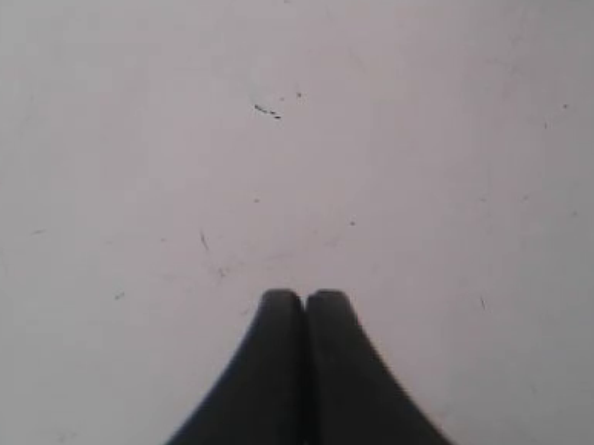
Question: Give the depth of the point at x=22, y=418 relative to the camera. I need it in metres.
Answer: around 0.253 metres

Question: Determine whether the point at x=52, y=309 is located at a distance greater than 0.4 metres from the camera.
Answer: no

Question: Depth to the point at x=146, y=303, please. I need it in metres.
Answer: around 0.280 metres

